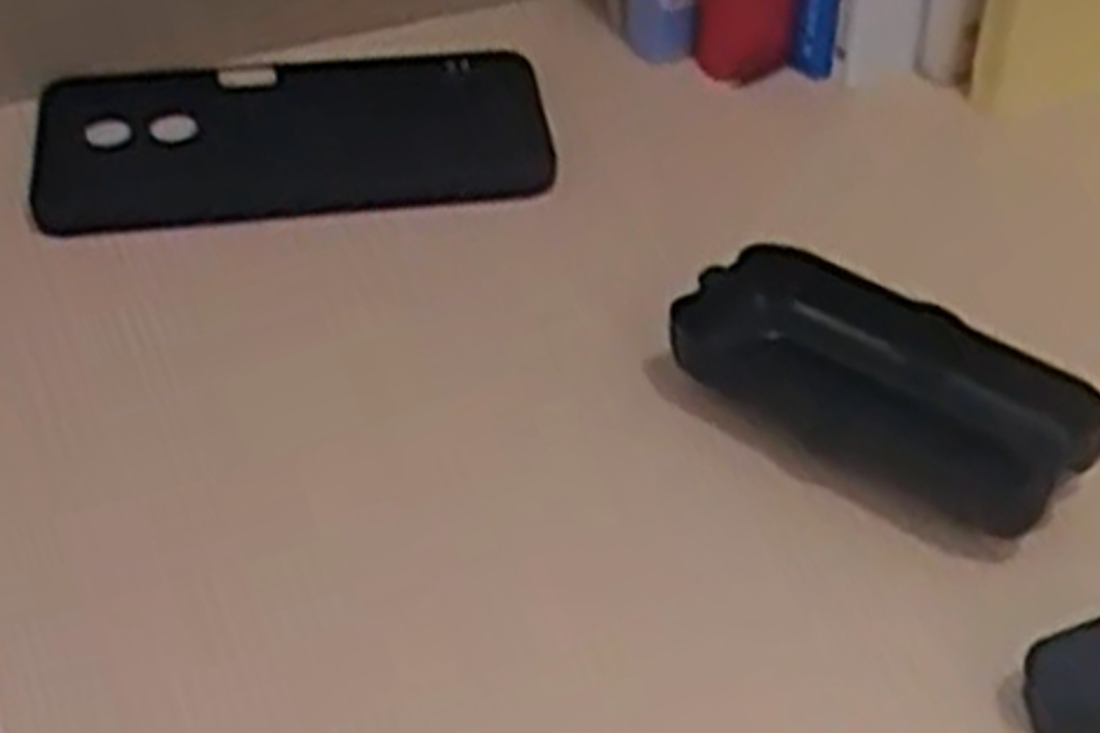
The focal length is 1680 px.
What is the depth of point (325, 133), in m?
0.547
